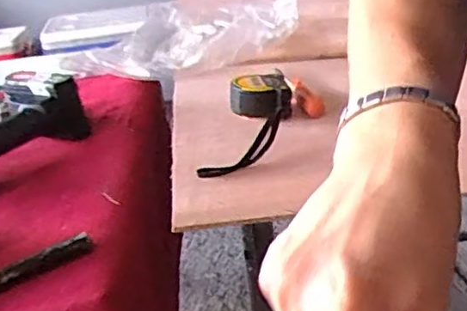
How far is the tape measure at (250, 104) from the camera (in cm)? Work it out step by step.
Endpoints: (281, 72), (199, 177)
Actual size ≈ 13.9 cm
Size in pixels = √((281 − 199)² + (177 − 72)²) = 133 px
Focal length ≈ 620 px
Depth = focal length × actual size ÷ size in pixels = 620 × 13.9 ÷ 133 = 64.8 cm
